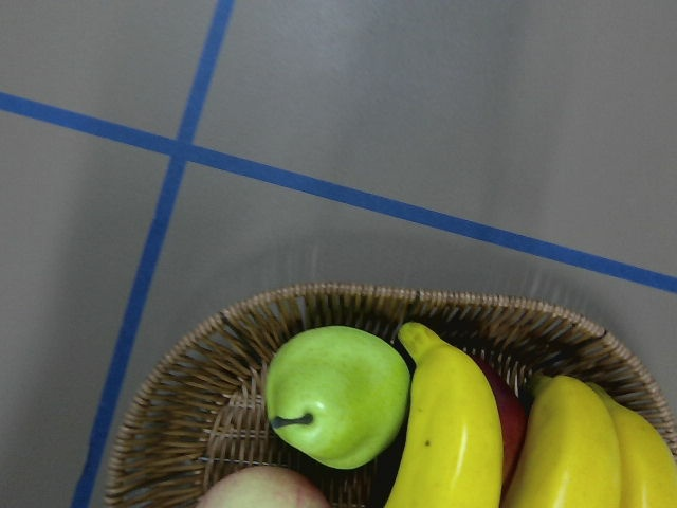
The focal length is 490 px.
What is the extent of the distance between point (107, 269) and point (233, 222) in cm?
7.9

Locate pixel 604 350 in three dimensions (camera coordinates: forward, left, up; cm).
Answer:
(26.8, -14.6, -5.4)

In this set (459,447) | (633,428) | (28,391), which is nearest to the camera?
(459,447)

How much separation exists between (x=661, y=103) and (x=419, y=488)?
0.283m

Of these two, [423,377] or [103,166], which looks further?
[103,166]

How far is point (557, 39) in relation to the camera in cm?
30.5

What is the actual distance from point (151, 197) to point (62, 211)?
5.2 centimetres

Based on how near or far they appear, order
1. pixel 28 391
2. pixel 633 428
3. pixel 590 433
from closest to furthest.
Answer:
1. pixel 590 433
2. pixel 633 428
3. pixel 28 391

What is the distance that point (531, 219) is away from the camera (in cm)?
30.6

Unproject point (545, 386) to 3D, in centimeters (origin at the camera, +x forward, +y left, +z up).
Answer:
(25.1, -10.6, -6.9)

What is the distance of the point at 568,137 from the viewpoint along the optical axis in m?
0.307

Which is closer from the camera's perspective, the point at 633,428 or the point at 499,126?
the point at 633,428

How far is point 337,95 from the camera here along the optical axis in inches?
11.69

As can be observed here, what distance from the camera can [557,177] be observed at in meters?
0.306

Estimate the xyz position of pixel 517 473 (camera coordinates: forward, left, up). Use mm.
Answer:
(216, -79, -98)

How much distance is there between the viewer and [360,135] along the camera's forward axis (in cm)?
29.8

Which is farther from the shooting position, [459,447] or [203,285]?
[203,285]

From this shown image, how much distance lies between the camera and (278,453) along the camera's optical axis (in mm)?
286

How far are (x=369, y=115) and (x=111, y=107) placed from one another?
0.154 meters

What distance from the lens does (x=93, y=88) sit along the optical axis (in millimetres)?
287

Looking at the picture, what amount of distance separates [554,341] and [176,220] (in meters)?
0.231

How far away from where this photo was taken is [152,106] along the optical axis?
0.951 feet

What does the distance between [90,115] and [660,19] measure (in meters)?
0.359
